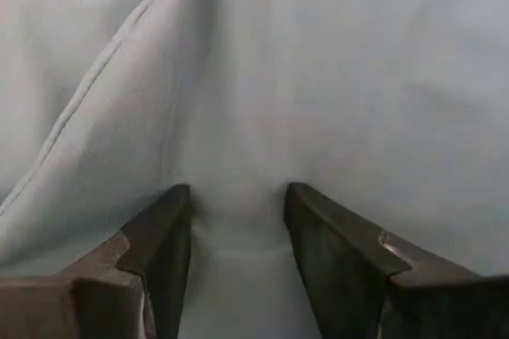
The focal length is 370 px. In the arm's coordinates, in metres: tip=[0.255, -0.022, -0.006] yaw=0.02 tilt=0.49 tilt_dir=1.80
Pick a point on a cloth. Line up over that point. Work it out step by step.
Cloth: pixel (230, 220)
Spot straight below the gripper: (239, 203)
Offset right in the image ~ -0.003 m
Offset up in the image ~ -0.005 m
Image right, in the arm's axes = (cos(yaw), sin(yaw)) = (cos(0.02), sin(0.02)) = (1.000, 0.020)
Image up, in the arm's axes = (-sin(yaw), cos(yaw)) = (-0.020, 1.000)
Move = offset right * image right + offset up * image up = -0.003 * (1.000, 0.020) + (-0.005) * (-0.020, 1.000) = (-0.003, -0.005) m
Goal = tip + move = (0.255, -0.022) + (-0.003, -0.005) = (0.252, -0.027) m
Distance to move = sqrt((-0.003)**2 + (-0.005)**2) = 0.006 m
Lined up before the move (within 0.02 m)? 0.006 < 0.02, so yes
